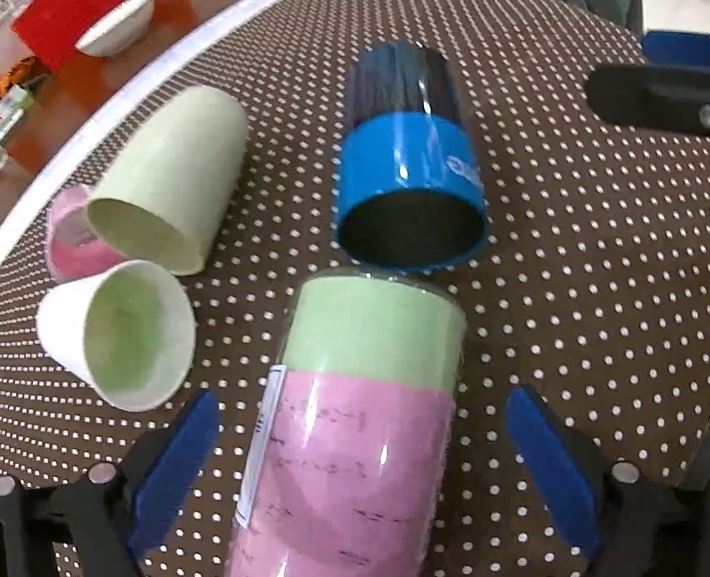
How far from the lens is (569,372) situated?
0.154m

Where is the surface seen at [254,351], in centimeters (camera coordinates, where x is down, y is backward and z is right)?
(3.2, -19.5, -5.2)

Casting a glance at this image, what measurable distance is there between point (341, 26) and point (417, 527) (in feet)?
1.284

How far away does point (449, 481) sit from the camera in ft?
0.486

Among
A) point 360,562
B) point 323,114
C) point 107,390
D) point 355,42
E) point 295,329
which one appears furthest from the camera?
point 355,42

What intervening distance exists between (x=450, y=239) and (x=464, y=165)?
0.042 m

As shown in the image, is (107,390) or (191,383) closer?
(107,390)

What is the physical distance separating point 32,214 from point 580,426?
52.4cm

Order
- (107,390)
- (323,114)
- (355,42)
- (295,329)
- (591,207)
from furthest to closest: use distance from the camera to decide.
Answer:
(355,42)
(323,114)
(591,207)
(107,390)
(295,329)

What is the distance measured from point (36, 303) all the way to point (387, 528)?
34.0 cm

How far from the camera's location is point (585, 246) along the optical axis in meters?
0.176

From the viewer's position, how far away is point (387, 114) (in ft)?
0.509

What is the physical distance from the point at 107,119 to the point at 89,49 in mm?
289

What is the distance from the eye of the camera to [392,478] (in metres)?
0.102

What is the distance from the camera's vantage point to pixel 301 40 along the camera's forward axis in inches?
12.57

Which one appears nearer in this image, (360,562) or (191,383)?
(360,562)

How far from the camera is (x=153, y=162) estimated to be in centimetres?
17.2

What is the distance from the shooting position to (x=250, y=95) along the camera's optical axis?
0.293 m

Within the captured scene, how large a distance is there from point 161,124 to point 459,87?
198 mm

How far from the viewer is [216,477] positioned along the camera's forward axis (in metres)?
0.171

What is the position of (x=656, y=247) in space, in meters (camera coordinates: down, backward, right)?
(-0.022, -0.164, 0.163)

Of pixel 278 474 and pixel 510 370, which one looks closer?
pixel 278 474

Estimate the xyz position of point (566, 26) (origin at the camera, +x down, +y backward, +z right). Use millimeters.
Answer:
(-237, -257, 191)
